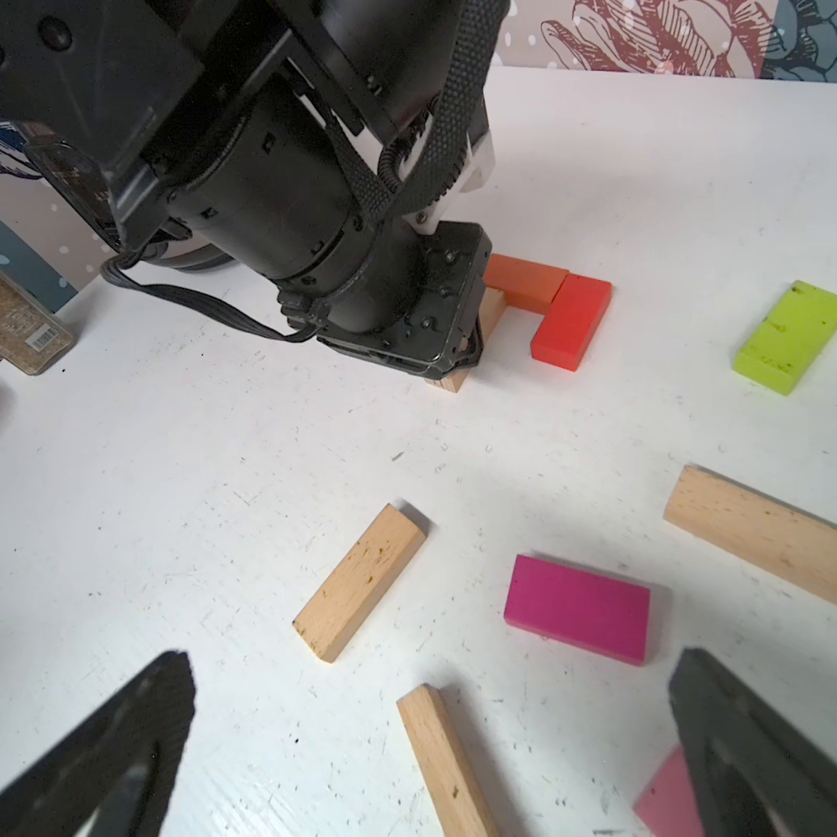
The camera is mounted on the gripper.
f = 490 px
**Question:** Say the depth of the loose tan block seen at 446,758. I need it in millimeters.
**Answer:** 193 mm

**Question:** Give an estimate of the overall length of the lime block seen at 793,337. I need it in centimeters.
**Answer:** 6.4 cm

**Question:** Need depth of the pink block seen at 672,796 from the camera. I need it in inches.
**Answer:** 7.0 in

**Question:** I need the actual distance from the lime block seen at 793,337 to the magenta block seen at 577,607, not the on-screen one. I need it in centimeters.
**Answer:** 17.8 cm

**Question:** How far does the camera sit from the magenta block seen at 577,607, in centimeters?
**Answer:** 21.9 cm

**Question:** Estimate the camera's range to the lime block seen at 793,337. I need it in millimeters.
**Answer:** 261 mm

